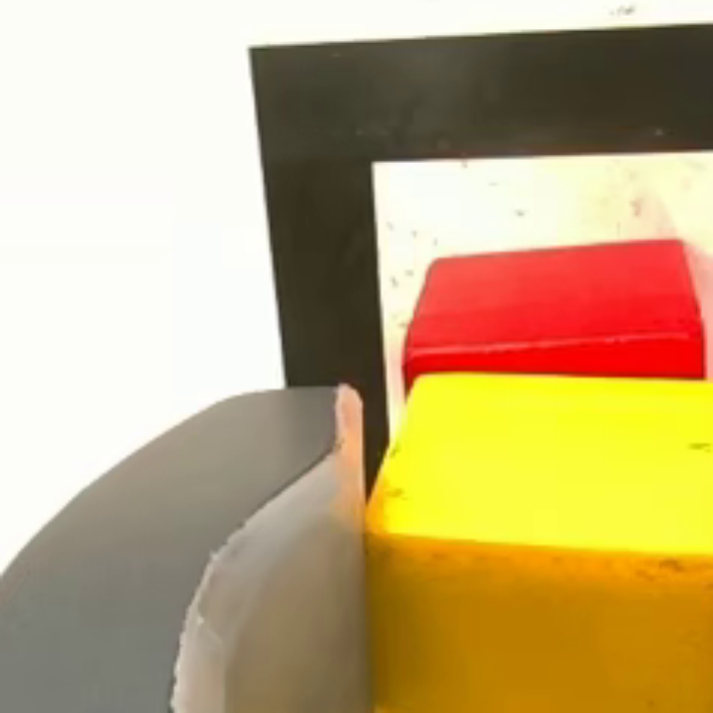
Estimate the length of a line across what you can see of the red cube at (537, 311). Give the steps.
True span ≈ 4.0 cm
Endpoints: (413, 314), (698, 308)
Apparent span = √((698 - 413)² + (314 - 308)²) = 285 px
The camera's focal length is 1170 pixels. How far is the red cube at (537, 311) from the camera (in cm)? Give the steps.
Depth = focal length × true span / apparent span = 1170 × 4.0 / 285 = 16.4 cm
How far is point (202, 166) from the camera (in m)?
0.19
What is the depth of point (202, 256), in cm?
20.0
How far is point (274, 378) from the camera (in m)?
0.21
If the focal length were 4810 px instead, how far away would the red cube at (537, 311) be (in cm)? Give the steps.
Depth = focal length × true span / apparent span = 4810 × 4.0 / 285 = 67.5 cm
